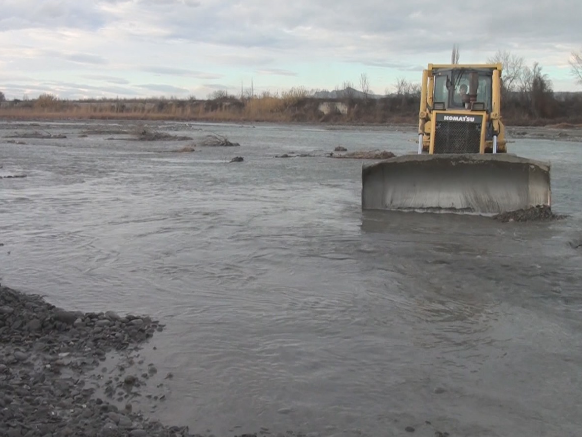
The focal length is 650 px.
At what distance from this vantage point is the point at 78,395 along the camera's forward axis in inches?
178

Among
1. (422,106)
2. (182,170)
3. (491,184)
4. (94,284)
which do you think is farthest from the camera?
(182,170)

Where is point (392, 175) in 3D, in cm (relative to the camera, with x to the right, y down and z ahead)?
(185, -79, 1192)

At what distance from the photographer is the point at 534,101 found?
6990cm

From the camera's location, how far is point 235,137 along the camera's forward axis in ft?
144

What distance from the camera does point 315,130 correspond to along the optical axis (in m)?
57.0

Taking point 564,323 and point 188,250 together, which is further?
point 188,250

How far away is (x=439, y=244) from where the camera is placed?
31.3 ft

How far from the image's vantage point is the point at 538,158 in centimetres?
2686

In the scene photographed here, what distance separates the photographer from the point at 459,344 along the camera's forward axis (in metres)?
5.66

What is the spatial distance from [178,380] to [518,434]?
2440 millimetres

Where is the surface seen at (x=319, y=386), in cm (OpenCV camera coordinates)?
(21, 125, 485)

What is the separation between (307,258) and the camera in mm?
8717

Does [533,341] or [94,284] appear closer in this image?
[533,341]

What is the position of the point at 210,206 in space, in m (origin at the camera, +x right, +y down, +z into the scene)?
(-1.61, -0.24, 13.11)

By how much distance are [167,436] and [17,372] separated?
1.53m

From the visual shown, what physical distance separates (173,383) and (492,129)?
1016 centimetres

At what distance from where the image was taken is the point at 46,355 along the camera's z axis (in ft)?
17.3

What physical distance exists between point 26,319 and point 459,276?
4.80 meters

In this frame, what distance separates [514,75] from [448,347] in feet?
255

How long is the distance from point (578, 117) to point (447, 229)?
65731mm

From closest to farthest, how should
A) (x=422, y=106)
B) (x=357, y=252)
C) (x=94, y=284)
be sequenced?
1. (x=94, y=284)
2. (x=357, y=252)
3. (x=422, y=106)

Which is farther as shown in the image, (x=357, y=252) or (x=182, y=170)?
(x=182, y=170)
